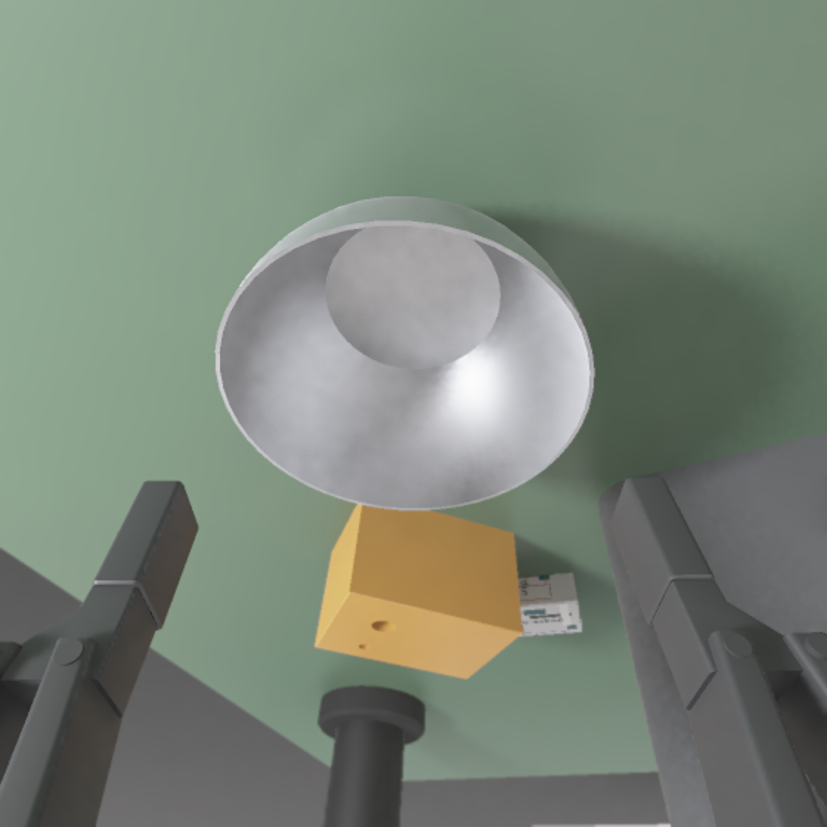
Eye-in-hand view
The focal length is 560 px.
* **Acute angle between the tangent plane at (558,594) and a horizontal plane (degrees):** 89
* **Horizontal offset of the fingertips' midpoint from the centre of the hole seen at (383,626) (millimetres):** 135
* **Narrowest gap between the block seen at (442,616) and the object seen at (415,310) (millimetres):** 61
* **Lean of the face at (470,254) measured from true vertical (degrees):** 90
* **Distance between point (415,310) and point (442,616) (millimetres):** 135
